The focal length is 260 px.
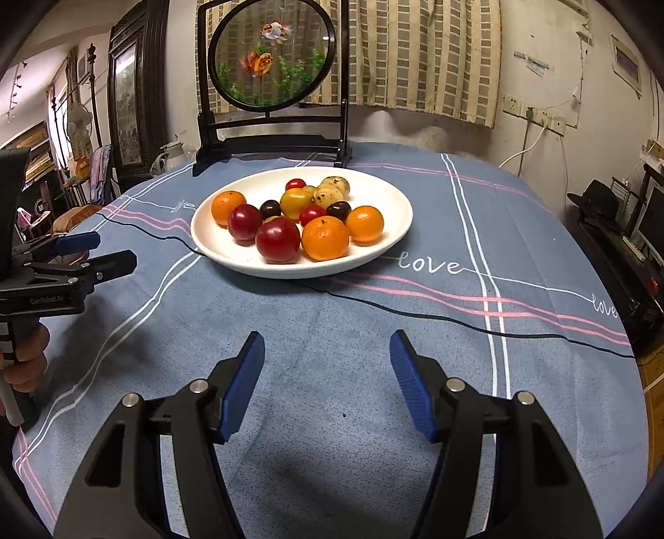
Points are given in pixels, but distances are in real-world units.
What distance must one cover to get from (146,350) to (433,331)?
23.1 cm

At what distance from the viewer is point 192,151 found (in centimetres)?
131.2

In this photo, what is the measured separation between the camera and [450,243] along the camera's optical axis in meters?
0.263

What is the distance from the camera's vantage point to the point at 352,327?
18.6 centimetres

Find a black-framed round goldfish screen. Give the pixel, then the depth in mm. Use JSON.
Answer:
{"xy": [272, 58], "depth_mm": 381}

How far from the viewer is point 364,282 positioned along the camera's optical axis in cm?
22.4

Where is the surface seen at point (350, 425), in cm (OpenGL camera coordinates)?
(1.3, -9.1, -12.9)

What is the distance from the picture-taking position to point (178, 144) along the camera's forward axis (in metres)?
0.876

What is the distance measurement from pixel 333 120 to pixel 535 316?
0.473 metres

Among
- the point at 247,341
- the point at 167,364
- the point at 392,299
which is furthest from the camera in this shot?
the point at 392,299

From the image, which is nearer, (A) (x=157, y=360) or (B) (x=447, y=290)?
(A) (x=157, y=360)

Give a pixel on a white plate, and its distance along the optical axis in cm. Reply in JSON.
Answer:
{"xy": [394, 199], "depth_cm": 30.3}

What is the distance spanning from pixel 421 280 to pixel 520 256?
0.471 ft

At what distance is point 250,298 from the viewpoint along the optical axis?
213 mm

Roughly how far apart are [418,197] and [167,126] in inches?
67.83

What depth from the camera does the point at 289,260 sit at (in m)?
0.241

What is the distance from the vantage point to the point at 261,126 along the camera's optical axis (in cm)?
112.8

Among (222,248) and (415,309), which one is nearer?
(415,309)

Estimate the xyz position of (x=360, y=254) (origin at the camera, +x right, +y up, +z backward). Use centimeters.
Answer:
(2.5, 1.3, -20.0)

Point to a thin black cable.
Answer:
(456, 321)
